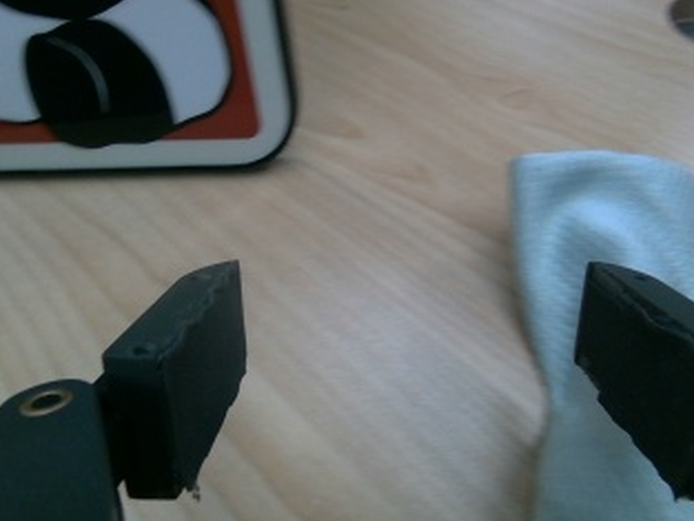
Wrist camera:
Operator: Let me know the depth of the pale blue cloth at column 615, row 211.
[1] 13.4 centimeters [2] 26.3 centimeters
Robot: 1
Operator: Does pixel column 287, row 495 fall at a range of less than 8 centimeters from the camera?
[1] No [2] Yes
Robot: 1
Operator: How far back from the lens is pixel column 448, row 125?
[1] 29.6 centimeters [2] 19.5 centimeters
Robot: 2
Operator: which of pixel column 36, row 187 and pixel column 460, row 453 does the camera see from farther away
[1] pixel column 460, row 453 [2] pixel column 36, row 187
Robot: 2
